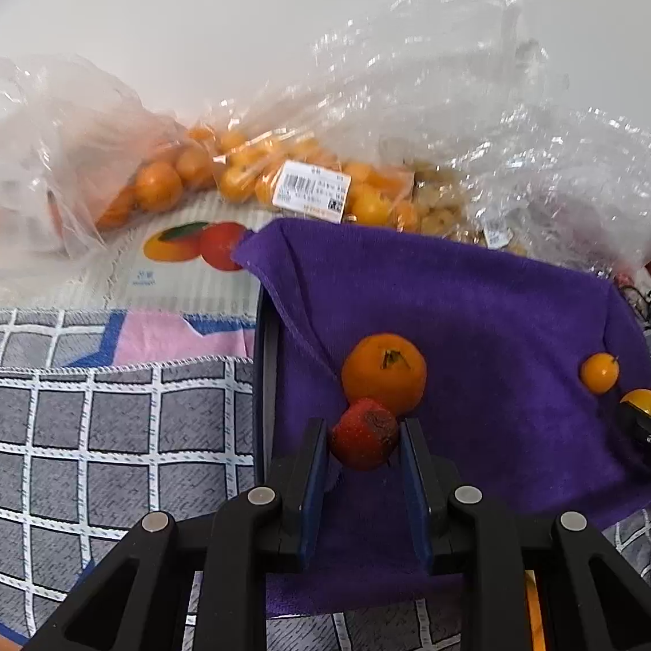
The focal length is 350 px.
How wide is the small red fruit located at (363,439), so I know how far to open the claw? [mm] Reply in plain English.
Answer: Width-wise, the small red fruit located at (363,439) comes in at 20 mm.
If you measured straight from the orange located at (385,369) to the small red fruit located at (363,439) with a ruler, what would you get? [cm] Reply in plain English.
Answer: From the orange located at (385,369) to the small red fruit located at (363,439) it is 5.5 cm.
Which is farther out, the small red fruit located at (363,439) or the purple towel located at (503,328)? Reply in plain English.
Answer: Of the pair the small red fruit located at (363,439) and the purple towel located at (503,328), the one farther out is the purple towel.
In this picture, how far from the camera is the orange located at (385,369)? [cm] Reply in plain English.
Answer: Measured from the camera, the orange located at (385,369) is 16.2 cm away.
